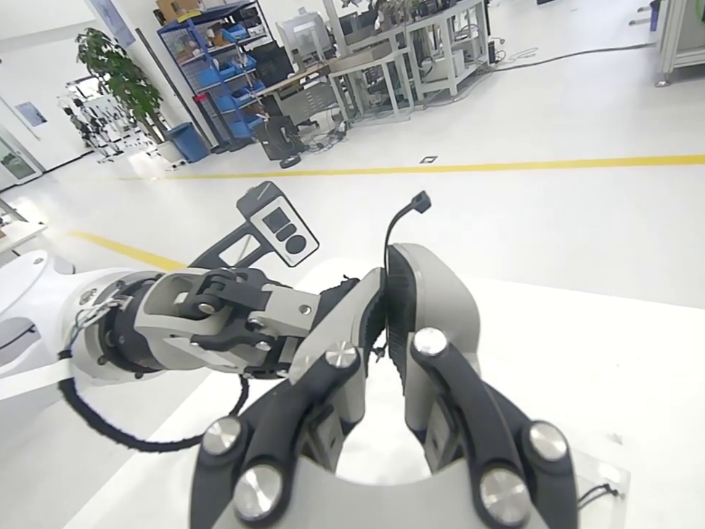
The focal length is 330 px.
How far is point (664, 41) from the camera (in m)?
2.222
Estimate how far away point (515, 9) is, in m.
5.139
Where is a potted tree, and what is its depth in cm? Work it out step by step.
Position in the image: (122, 80)
Edges: (112, 96), (142, 70)
Apparent span = √((142 − 112)² + (96 − 70)²) = 40 px
Real span ≈ 53.3 cm
Depth = focal length × real span / apparent span = 330 × 53.3 / 40 = 439.7 cm
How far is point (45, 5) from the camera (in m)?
4.479
